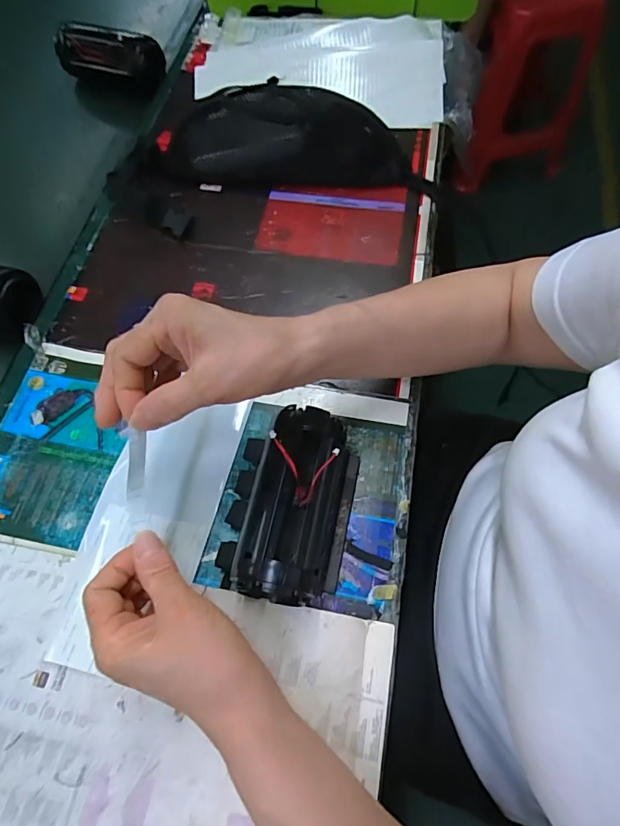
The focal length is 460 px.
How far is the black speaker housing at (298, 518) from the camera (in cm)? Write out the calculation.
Opposite edges: (319, 410), (272, 601)
Real size ≈ 15.3 cm
Size in pixels = √((319 - 272)² + (601 - 410)²) = 197 px
Depth = focal length × real size / size in pixels = 460 × 15.3 / 197 = 35.7 cm
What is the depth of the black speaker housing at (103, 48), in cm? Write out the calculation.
Opposite edges: (54, 47), (165, 58)
Real size ≈ 15.9 cm
Size in pixels = √((165 - 54)² + (58 - 47)²) = 112 px
Depth = focal length × real size / size in pixels = 460 × 15.9 / 112 = 65.3 cm
